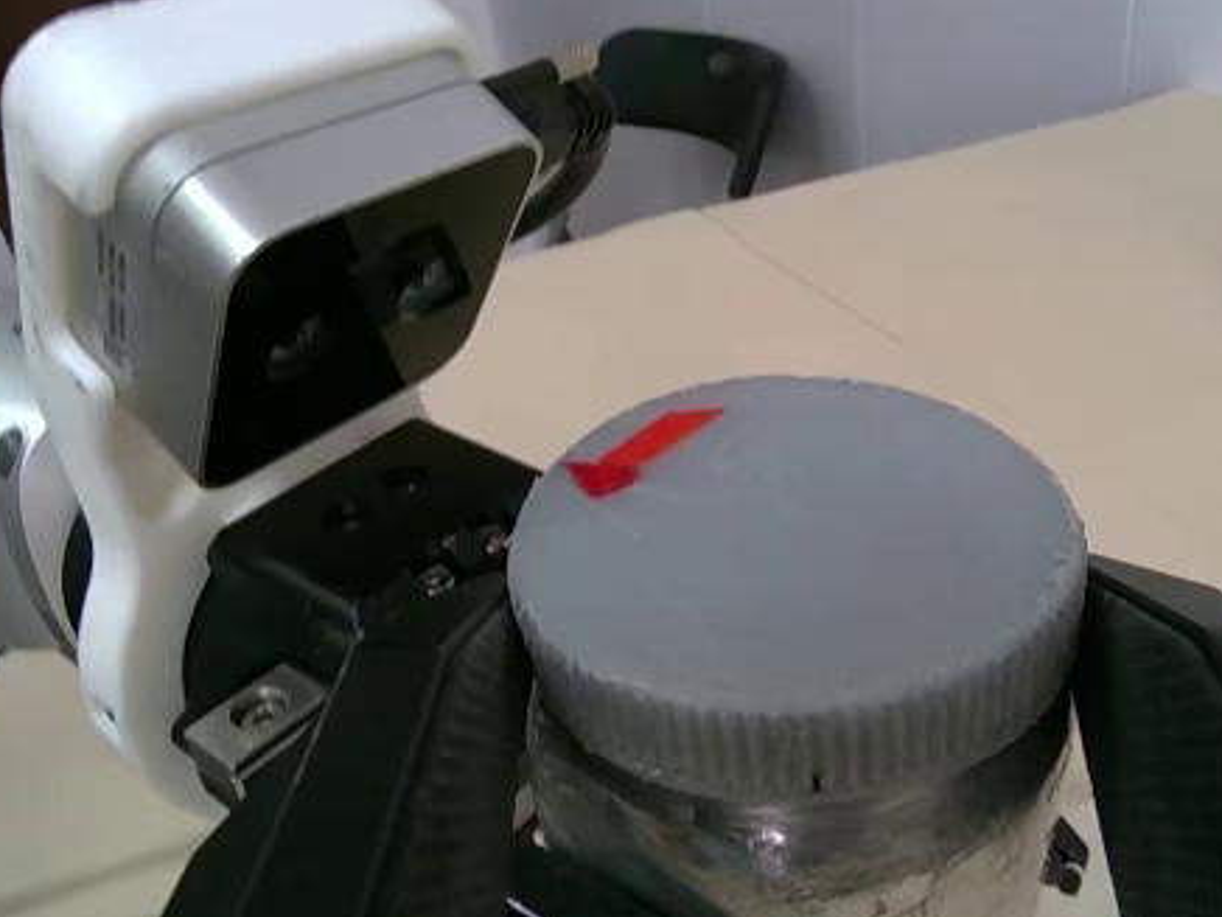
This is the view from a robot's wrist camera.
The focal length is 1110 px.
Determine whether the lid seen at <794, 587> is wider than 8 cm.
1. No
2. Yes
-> 1
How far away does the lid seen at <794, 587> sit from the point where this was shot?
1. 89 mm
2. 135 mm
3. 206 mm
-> 1
